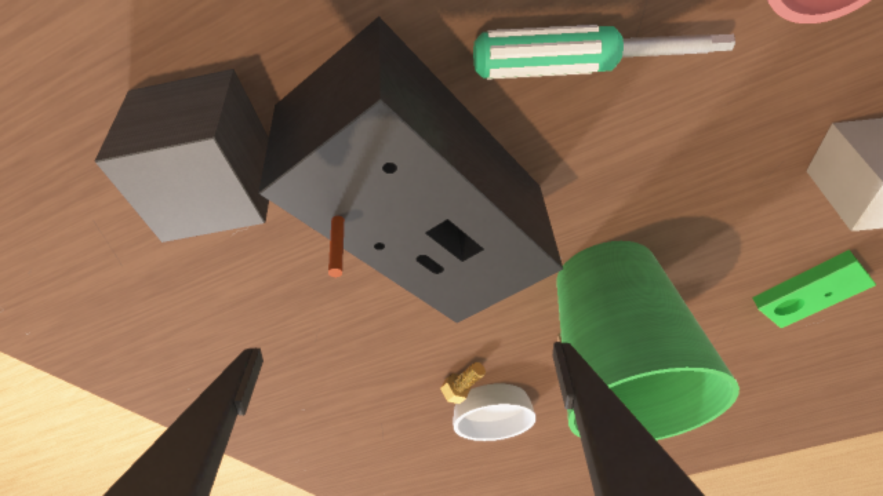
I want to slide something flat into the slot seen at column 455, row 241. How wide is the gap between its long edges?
0.012 metres

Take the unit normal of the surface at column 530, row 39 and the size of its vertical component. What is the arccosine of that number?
68 degrees

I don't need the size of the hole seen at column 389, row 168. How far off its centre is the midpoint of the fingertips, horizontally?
0.005 metres

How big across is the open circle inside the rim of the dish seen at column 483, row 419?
0.061 metres

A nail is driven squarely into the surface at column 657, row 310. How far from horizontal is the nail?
8 degrees

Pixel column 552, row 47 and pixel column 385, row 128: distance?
0.077 metres

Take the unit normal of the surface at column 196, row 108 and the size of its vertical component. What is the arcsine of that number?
0 degrees

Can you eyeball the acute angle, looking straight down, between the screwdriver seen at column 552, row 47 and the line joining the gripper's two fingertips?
0 degrees

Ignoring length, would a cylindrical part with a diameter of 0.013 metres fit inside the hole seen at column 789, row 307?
Yes

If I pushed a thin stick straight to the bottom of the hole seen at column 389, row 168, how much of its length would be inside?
0.005 metres

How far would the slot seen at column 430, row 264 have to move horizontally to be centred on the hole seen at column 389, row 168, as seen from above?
0.058 metres

